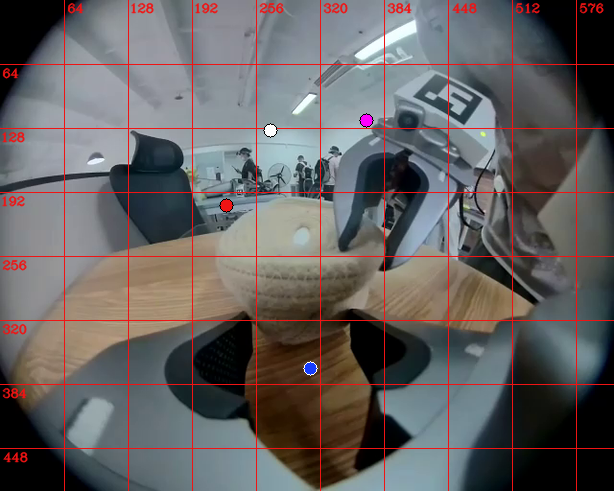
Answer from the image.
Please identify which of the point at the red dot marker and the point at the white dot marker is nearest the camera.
the point at the red dot marker
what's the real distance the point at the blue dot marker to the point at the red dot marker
41.5 in
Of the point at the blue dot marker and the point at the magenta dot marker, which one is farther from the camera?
the point at the magenta dot marker
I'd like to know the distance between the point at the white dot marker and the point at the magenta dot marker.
122.5 in
